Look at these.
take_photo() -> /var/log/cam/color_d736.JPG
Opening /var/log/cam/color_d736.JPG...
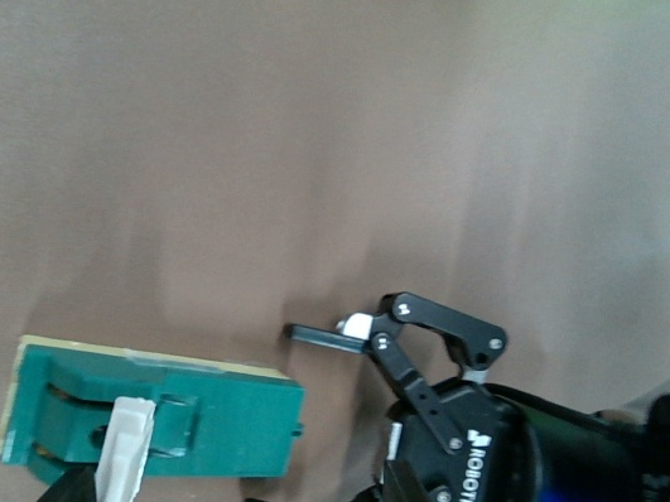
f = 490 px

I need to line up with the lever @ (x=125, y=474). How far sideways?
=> Left by 3.2 cm
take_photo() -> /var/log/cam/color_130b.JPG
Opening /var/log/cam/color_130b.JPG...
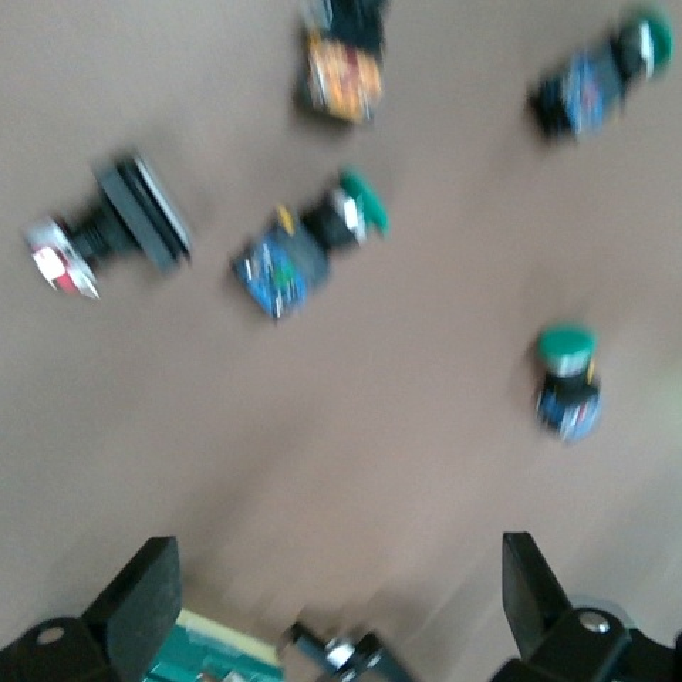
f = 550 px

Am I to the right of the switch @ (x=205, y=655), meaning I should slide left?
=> Yes
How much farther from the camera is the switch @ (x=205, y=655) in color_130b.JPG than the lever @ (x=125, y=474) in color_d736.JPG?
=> 17.5 cm
